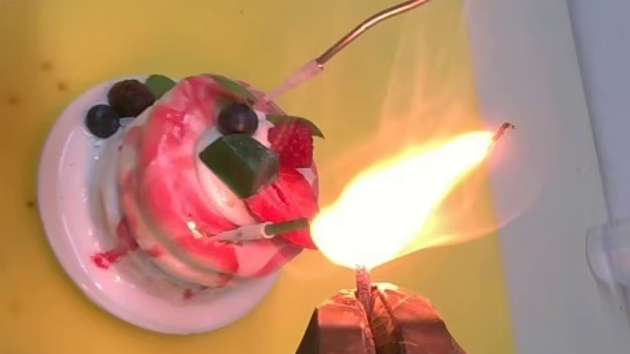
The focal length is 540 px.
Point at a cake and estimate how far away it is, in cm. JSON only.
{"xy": [208, 161], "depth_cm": 19.0}
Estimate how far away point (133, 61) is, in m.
0.27
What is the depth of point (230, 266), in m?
0.20
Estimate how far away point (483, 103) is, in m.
0.49
